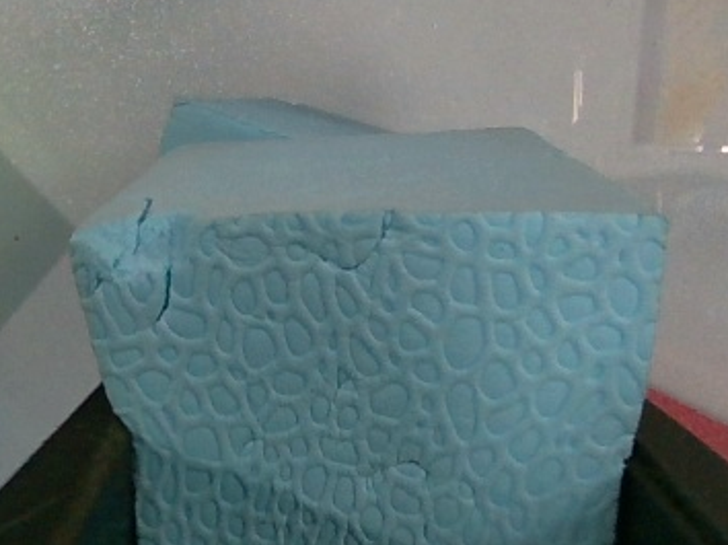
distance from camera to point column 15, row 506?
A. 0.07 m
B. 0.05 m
A.
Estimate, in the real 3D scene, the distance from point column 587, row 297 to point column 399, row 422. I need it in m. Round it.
0.02 m
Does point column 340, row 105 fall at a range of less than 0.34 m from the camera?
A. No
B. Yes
B.
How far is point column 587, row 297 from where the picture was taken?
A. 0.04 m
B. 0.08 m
B.
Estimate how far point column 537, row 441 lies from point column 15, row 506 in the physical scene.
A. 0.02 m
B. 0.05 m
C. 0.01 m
B.
